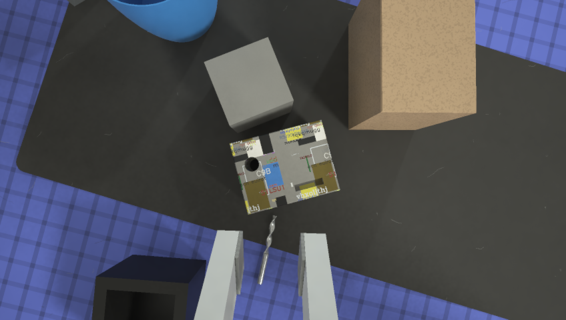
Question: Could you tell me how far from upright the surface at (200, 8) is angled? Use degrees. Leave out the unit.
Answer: 4

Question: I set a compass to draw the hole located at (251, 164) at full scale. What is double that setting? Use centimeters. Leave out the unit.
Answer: 1.1

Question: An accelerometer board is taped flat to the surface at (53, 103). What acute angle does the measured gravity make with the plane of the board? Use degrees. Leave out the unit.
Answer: 90

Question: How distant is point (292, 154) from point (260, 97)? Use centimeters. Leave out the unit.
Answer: 5.1

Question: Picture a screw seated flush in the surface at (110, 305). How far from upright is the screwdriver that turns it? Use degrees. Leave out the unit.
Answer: 90

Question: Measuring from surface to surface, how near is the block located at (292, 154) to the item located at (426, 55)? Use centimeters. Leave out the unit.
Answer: 3.1

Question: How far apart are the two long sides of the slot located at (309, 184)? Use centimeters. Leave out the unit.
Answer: 0.5

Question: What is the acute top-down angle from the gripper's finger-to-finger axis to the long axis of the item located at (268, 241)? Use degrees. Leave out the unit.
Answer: 80

